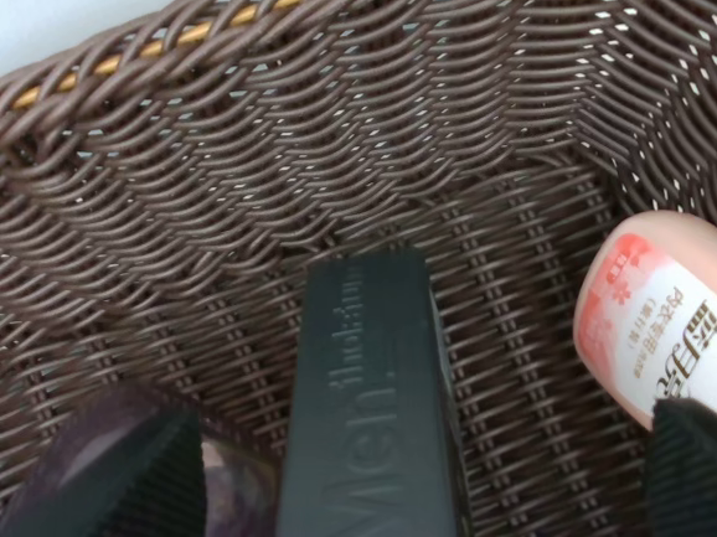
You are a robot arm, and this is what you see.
jaw alignment to the basket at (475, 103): right 1 in, then up 1 in
the basket depth: 9 in
